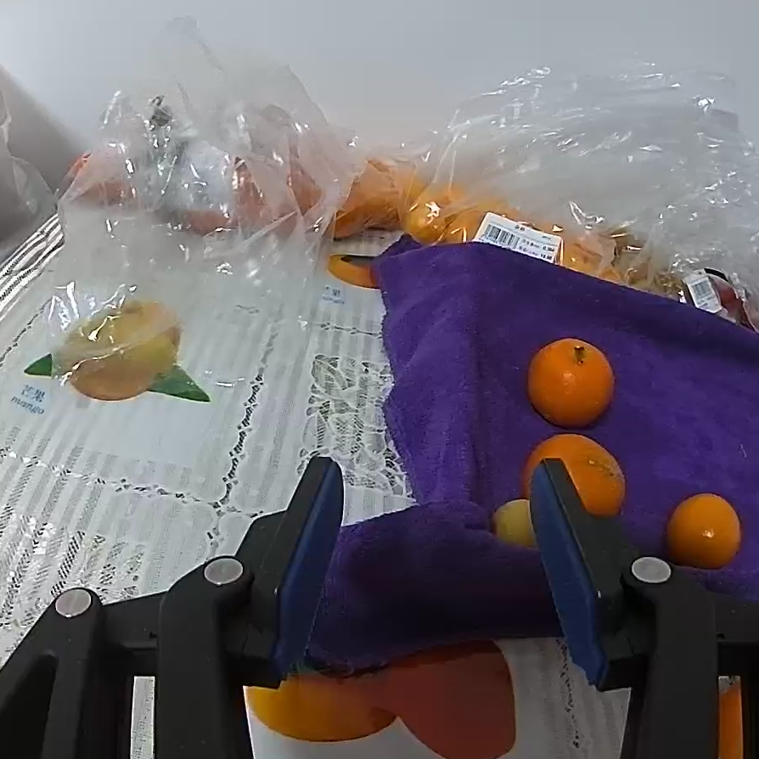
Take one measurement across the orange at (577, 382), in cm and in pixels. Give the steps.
Actual size ≈ 4.1 cm
Opposite edges: (527, 382), (613, 382)
Apparent size = 613 - 527 = 86 px
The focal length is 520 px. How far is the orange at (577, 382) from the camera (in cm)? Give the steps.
Depth = focal length × actual size / apparent size = 520 × 4.1 / 86 = 24.8 cm
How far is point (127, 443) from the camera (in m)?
0.172
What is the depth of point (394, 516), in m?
0.145
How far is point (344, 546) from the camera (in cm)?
14.1
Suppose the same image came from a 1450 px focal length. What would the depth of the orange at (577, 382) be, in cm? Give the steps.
Depth = focal length × actual size / apparent size = 1450 × 4.1 / 86 = 69.1 cm
